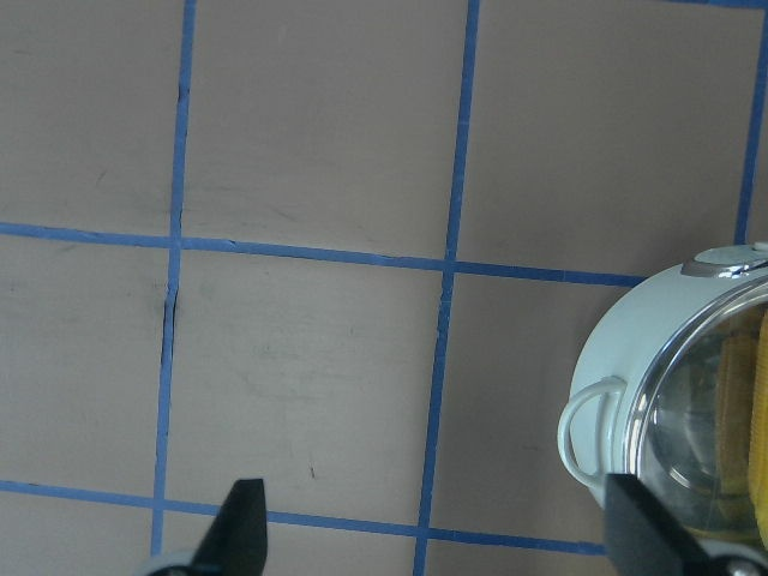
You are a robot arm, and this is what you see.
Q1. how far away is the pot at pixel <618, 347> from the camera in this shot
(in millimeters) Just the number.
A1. 389

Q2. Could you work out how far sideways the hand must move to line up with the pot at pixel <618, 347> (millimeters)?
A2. 150 to the right

